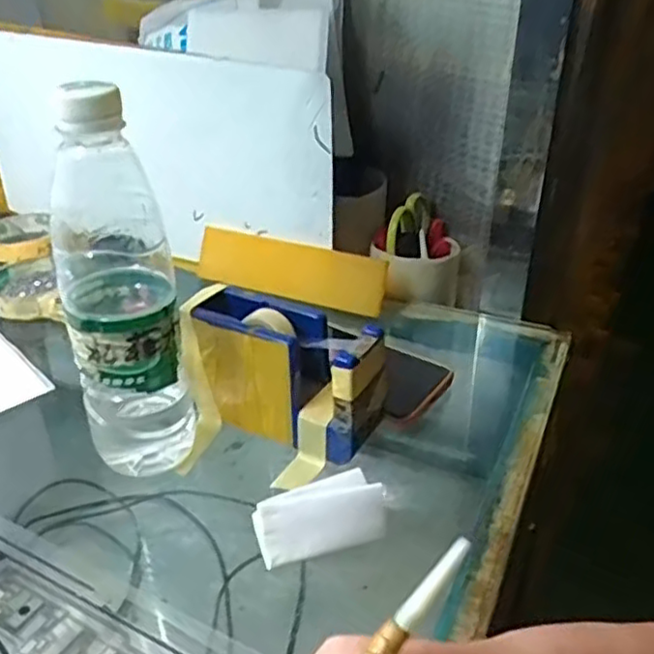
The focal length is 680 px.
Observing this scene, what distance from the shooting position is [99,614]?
1.096 ft

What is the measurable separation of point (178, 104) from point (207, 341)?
287 mm

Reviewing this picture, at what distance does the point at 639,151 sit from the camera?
0.746 metres

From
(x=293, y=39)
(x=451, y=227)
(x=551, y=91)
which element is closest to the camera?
(x=551, y=91)

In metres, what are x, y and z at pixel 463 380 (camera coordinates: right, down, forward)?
(0.129, 0.051, 0.637)

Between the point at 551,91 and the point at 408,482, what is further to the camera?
the point at 408,482

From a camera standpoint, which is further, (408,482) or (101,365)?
(408,482)

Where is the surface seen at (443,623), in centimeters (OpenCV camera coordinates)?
(5.7, 14.5, 33.1)

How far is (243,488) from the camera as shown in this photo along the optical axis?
63.6 cm

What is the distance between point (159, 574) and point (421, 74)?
1.623 ft

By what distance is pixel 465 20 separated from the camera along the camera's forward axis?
0.571m

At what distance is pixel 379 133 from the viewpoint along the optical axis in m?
0.657

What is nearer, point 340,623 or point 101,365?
point 101,365

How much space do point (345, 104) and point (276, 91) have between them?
0.380 feet

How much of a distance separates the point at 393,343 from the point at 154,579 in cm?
29.6

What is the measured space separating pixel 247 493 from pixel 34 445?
200mm

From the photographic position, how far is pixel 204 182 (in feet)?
2.124

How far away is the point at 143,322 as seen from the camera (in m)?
0.363

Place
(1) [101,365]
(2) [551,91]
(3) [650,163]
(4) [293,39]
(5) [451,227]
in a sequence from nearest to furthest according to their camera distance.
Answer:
(1) [101,365] < (2) [551,91] < (4) [293,39] < (5) [451,227] < (3) [650,163]

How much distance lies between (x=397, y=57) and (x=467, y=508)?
1.373ft

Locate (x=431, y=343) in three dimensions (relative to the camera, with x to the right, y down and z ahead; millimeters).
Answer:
(96, 16, 622)

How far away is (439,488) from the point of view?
2.120 feet

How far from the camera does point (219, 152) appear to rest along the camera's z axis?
62.4cm
